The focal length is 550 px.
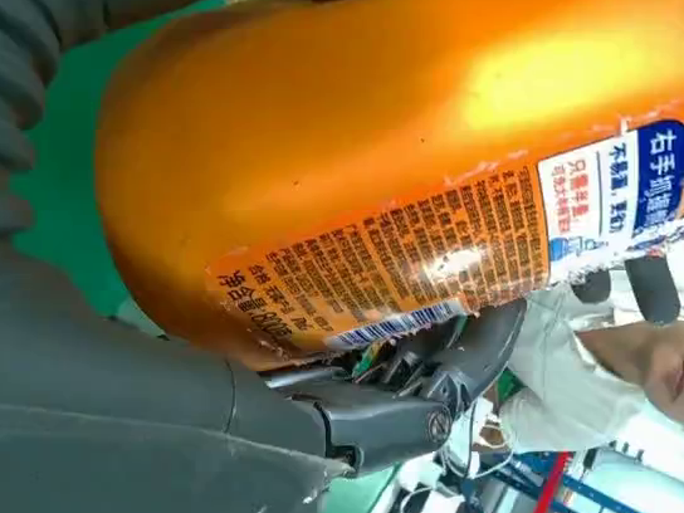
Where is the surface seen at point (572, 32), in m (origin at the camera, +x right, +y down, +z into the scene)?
(0.038, -0.038, 0.086)

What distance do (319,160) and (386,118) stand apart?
0.014 metres

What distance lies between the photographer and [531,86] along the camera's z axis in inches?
3.50

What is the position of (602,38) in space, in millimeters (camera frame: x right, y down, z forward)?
(43, -37, 86)

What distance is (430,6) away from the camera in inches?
3.64

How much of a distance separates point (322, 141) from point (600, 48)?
5.0cm

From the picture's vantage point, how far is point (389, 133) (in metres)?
0.093

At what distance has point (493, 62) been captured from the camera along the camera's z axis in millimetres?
89

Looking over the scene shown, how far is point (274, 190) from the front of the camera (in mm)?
97

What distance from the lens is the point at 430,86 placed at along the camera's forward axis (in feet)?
0.300

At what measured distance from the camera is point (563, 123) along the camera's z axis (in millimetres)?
90

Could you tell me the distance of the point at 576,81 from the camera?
0.088 metres

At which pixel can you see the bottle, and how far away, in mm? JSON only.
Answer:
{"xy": [435, 112], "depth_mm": 91}
